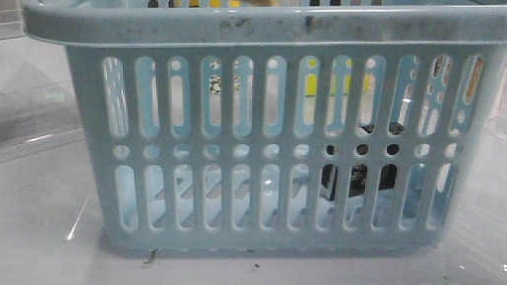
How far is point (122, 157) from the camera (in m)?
0.312
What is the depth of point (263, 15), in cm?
25.2
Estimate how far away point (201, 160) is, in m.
0.314
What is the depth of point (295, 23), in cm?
25.3
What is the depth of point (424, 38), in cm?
25.8
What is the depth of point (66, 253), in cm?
36.0
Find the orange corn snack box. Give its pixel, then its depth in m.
(472, 85), 0.293 m
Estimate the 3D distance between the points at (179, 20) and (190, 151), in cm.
9.1
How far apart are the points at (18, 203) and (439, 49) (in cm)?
34.9
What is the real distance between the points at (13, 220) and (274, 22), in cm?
27.7
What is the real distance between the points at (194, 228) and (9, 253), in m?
0.141
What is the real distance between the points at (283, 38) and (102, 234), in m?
0.221
